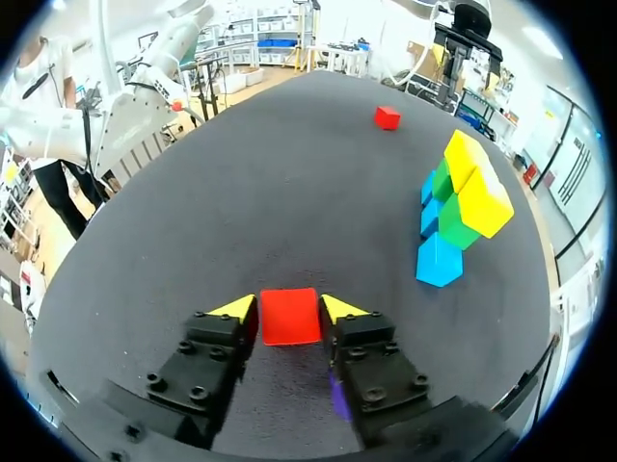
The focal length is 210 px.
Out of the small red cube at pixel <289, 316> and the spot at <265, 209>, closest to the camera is the small red cube at pixel <289, 316>.
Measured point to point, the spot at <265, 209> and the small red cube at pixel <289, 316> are 4 inches apart.
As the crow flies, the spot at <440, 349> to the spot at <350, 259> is 4 inches.
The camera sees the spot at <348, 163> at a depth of 9 inches.
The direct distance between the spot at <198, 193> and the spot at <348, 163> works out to 6 inches.
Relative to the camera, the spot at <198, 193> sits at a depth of 7 inches.
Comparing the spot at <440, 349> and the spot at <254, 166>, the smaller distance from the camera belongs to the spot at <440, 349>.
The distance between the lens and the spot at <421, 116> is 14 inches.
